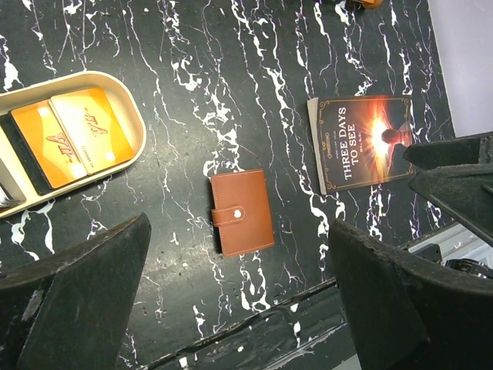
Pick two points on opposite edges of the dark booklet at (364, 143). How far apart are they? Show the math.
True span ≈ 14.2 cm
Endpoints: (357, 97), (371, 184)
Span in the image = √((371 − 357)² + (184 − 97)²) = 88 px
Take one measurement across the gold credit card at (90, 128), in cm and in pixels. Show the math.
True span ≈ 5.3 cm
Endpoints: (68, 139), (115, 116)
Span in the image = √((115 − 68)² + (139 − 116)²) = 52 px
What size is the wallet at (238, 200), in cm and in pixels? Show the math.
True span ≈ 10.2 cm
Endpoints: (235, 172), (246, 252)
Span in the image = √((246 − 235)² + (252 − 172)²) = 81 px
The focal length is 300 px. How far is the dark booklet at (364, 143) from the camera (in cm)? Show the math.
Depth = focal length × true span / span in the image = 300 × 14.2 / 88 = 48.4 cm
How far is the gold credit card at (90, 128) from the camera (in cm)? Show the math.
Depth = focal length × true span / span in the image = 300 × 5.3 / 52 = 30.6 cm
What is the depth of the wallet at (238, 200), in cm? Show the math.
Depth = focal length × true span / span in the image = 300 × 10.2 / 81 = 37.8 cm
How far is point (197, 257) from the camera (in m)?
0.377
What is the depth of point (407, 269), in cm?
8.4
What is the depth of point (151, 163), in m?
0.360
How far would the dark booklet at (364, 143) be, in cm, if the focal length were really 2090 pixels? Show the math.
Depth = focal length × true span / span in the image = 2090 × 14.2 / 88 = 337.2 cm
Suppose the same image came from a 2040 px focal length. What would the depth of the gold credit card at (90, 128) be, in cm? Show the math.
Depth = focal length × true span / span in the image = 2040 × 5.3 / 52 = 207.9 cm
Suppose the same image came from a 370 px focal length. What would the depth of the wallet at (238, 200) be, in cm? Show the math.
Depth = focal length × true span / span in the image = 370 × 10.2 / 81 = 46.6 cm
